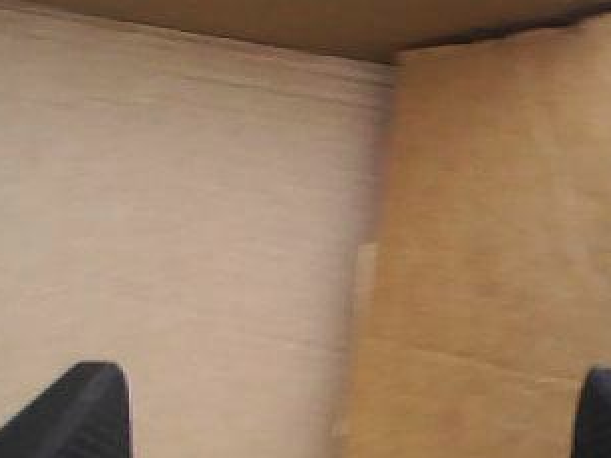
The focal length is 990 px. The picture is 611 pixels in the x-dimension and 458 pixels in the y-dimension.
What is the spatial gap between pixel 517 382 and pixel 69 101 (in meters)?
0.172

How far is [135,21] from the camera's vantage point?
0.323 m

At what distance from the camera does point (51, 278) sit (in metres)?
0.324

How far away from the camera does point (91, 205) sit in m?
0.325

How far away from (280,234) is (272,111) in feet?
0.133

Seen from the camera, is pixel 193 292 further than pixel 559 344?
Yes

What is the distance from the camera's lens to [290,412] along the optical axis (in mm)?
317

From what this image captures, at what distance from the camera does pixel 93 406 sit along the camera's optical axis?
107 mm

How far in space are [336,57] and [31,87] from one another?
10.1 cm

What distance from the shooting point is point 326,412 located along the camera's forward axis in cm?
31.7

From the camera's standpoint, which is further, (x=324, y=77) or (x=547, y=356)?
(x=324, y=77)

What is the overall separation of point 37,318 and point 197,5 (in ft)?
0.373

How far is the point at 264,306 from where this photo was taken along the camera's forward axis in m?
0.320

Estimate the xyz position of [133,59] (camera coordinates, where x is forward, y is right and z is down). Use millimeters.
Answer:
(329, -57, -56)

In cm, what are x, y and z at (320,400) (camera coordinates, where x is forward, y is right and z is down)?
(31.7, 0.5, 5.4)

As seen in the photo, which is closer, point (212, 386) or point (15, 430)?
point (15, 430)

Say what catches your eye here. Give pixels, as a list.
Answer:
- side panel (523, 324)

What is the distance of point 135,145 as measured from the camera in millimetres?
327
